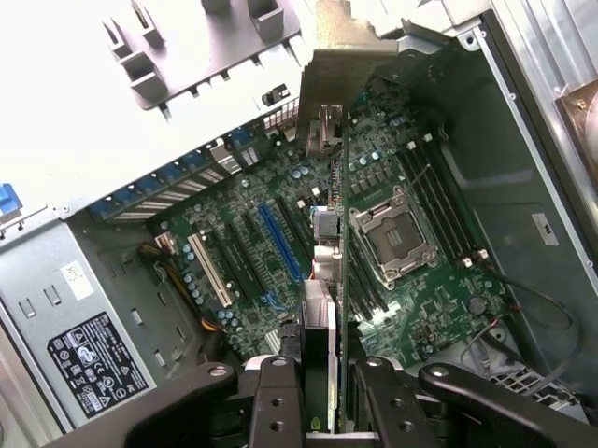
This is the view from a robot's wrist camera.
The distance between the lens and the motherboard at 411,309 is 0.419 meters.
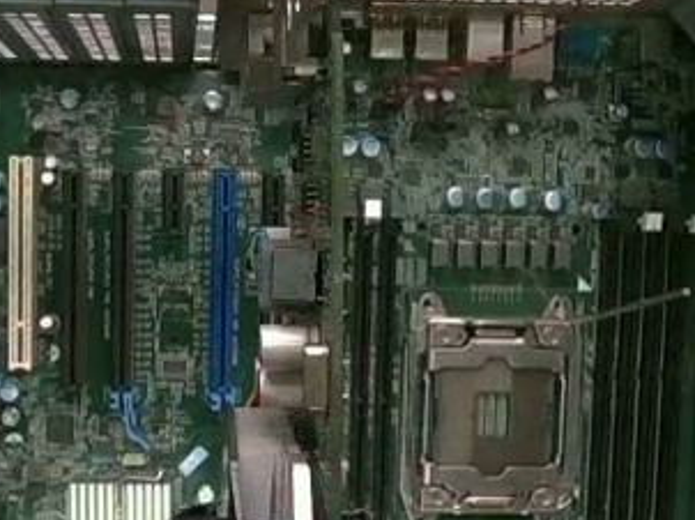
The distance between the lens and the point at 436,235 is 0.389 meters.
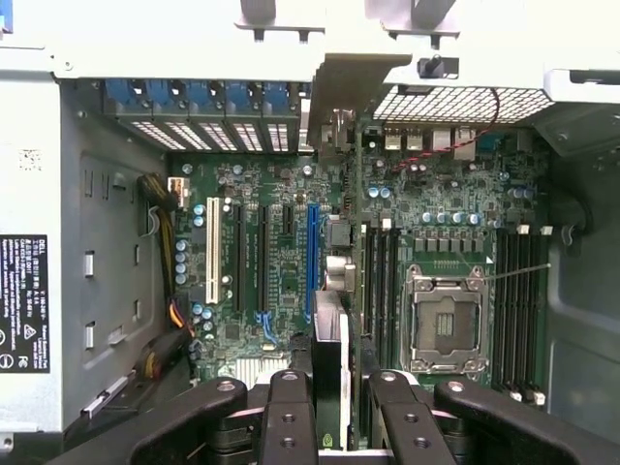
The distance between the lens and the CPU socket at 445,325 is 0.328 meters.
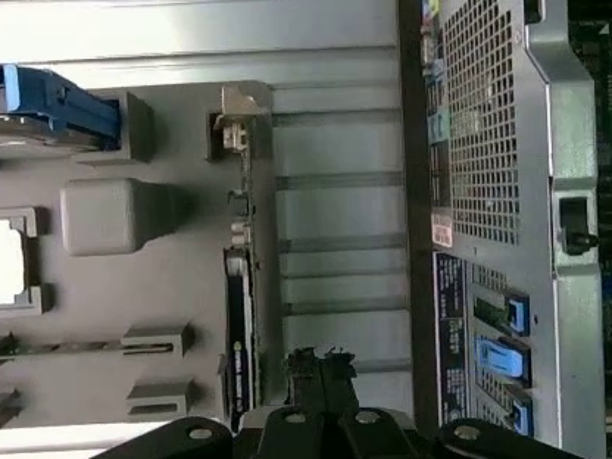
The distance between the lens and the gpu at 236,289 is 0.286 meters.
